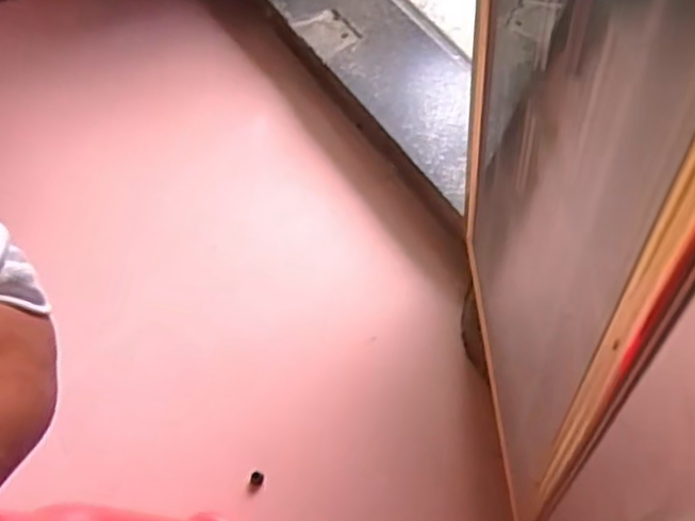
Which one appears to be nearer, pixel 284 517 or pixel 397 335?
pixel 284 517

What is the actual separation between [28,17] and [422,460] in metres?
1.297

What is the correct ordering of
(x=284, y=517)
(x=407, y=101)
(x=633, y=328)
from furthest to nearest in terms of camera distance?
(x=407, y=101), (x=284, y=517), (x=633, y=328)

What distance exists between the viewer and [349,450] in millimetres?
984

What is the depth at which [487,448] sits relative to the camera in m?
0.940

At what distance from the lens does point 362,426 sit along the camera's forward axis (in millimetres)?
1000

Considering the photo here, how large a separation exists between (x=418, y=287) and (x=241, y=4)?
2.324ft

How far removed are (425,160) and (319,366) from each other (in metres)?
0.353

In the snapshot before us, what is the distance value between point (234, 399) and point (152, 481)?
0.144 meters

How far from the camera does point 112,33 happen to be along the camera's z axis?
1.565 meters

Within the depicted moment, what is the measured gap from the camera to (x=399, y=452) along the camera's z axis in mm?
977

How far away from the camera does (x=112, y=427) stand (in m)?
1.020

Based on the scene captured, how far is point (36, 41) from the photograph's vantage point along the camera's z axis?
5.247 ft

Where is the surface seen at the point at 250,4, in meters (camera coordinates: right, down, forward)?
(-0.185, -0.511, 1.380)

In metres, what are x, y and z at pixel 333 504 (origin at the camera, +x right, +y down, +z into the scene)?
(-0.010, 0.318, 0.952)

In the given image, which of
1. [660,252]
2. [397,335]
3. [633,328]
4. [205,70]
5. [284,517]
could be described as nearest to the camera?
[660,252]

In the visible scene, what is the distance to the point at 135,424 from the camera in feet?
3.350

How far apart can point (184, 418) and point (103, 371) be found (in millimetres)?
149

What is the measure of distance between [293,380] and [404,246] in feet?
0.902

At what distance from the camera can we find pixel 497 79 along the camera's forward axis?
3.858 ft

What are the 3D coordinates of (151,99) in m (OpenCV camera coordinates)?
(-0.387, -0.332, 1.462)

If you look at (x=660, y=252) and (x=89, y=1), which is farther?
(x=89, y=1)

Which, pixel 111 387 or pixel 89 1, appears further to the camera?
pixel 89 1
